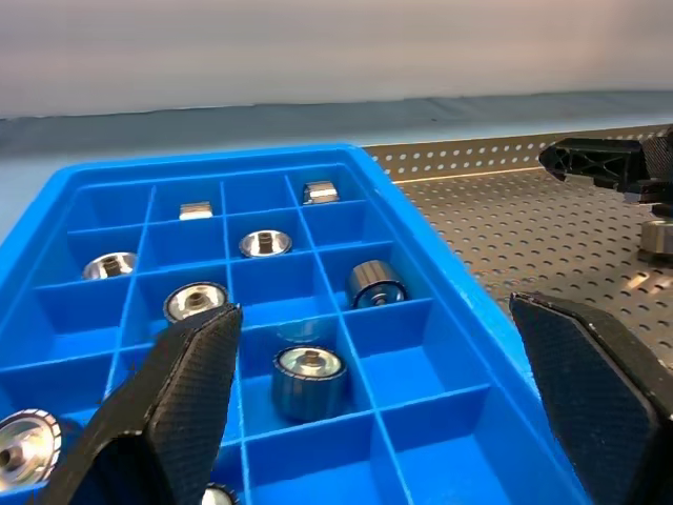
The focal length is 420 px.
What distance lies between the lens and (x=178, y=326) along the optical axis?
0.083 metres

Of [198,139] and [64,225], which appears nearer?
[64,225]

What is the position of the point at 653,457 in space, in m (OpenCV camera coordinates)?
(0.046, 0.030, 0.060)

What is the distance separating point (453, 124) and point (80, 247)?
18.57 inches

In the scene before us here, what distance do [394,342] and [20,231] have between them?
0.699 feet

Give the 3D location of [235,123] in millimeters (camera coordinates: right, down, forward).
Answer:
(-132, -171, 536)

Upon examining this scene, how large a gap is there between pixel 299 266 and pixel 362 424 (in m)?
0.110

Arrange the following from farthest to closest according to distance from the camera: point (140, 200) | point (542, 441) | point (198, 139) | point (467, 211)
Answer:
point (198, 139) → point (467, 211) → point (140, 200) → point (542, 441)

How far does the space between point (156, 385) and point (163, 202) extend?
266 mm

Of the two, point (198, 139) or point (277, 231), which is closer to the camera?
point (277, 231)

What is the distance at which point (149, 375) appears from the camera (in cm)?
6.8

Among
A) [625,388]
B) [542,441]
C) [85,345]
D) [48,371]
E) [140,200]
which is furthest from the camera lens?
[140,200]

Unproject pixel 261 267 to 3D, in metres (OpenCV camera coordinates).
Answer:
(-0.044, 0.007, 0.242)

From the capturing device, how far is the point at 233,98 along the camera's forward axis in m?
0.584

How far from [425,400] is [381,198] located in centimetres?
14.5

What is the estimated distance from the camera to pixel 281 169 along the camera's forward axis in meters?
0.324

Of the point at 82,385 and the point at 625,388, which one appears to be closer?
the point at 625,388

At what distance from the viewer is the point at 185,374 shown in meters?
0.070

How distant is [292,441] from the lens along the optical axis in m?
0.156

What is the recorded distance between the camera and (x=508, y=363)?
0.161m

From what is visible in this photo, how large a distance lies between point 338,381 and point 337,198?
0.169 m

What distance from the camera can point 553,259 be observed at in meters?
0.325

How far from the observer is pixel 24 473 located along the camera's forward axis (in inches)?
5.77
